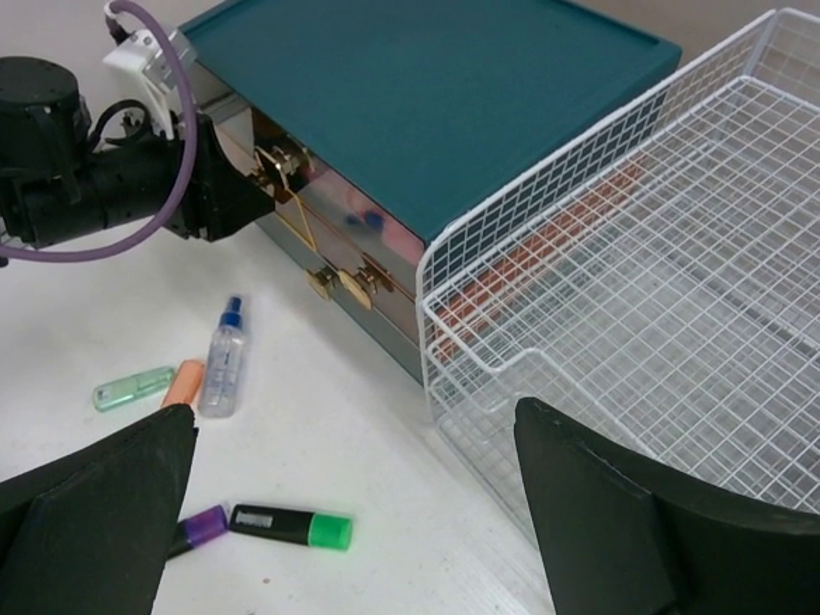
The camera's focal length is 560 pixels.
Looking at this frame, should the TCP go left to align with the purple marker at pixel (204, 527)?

Yes.

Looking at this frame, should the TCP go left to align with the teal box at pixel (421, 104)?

No.

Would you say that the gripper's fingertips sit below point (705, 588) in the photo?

No.

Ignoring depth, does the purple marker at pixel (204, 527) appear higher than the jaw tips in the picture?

No.

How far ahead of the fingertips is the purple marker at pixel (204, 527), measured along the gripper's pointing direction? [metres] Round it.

Roughly 0.10 metres.

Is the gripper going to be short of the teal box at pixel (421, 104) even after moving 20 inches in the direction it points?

No.

